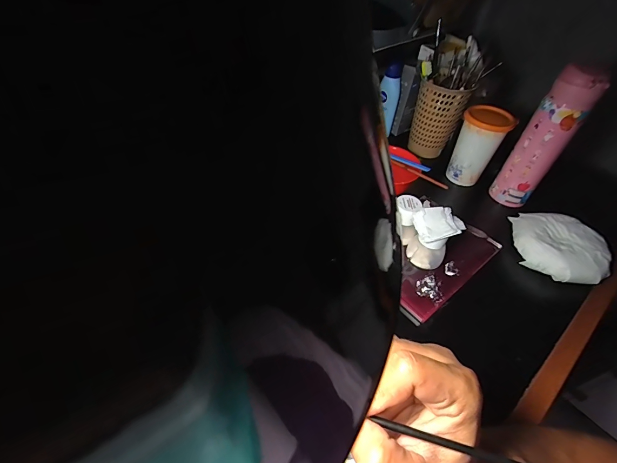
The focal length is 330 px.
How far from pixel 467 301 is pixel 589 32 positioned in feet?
2.157

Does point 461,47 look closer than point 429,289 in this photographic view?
No

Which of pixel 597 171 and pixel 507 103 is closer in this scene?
pixel 597 171

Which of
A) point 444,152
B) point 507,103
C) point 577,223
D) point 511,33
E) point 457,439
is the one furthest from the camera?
point 507,103

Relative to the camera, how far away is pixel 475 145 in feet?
1.817

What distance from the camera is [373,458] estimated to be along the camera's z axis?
16.9 centimetres

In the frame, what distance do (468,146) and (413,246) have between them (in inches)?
9.00

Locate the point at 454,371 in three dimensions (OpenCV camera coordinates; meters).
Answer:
(0.086, 0.082, 0.193)

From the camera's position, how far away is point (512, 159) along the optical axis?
0.544 m

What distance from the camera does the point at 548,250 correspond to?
45.7cm

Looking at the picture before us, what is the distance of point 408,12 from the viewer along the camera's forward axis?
62.0 centimetres

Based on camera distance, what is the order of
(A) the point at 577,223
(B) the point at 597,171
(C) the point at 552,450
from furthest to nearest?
1. (B) the point at 597,171
2. (A) the point at 577,223
3. (C) the point at 552,450

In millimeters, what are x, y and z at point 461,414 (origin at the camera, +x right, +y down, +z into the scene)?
(87, 104, 187)

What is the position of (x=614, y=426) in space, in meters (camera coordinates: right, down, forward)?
(0.919, 0.585, 0.988)

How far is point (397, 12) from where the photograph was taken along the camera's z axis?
63.7cm

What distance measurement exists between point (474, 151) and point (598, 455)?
1.429ft

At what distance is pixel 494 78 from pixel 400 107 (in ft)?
2.244

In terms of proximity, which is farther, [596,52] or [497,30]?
[497,30]

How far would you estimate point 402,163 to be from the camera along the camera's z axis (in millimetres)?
560

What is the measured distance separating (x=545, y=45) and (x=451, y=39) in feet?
1.396

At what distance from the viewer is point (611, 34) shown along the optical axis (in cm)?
65.0

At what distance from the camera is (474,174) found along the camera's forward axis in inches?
23.36

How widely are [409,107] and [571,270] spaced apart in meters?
0.408
